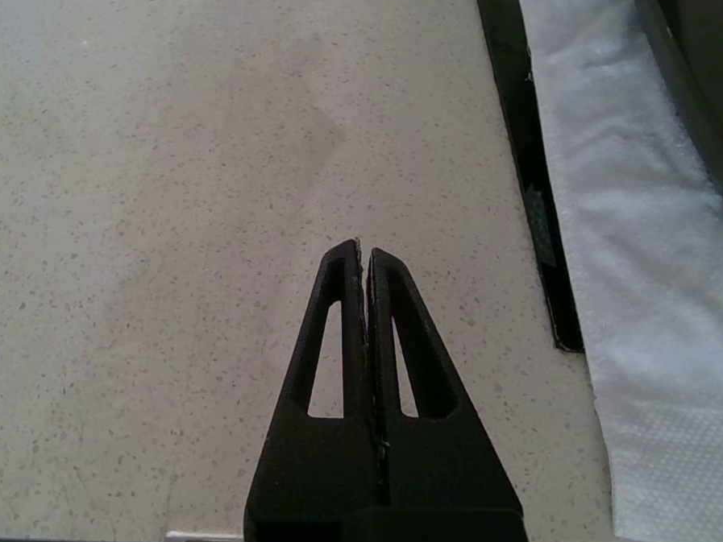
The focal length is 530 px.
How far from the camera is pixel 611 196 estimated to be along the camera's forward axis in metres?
0.382

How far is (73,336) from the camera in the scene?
312 millimetres

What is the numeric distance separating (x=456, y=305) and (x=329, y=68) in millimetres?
255

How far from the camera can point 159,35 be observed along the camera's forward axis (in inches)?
19.07

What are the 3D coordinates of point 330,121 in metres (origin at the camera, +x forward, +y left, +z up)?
(0.428, 0.026, 0.122)

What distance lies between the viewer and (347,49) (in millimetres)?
482

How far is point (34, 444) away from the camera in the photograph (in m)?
0.276

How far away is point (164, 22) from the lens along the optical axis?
0.496m

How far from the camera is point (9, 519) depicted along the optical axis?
0.255 meters

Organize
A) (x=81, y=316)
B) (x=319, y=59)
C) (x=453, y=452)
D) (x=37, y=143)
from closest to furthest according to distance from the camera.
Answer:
(x=453, y=452) < (x=81, y=316) < (x=37, y=143) < (x=319, y=59)

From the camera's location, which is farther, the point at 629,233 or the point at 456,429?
the point at 629,233

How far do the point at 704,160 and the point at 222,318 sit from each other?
332mm

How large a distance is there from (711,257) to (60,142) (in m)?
0.475

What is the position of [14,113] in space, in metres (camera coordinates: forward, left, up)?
(0.417, 0.294, 0.134)

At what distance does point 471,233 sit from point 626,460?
0.164 meters

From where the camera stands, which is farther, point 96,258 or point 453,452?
point 96,258

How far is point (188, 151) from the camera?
403 millimetres
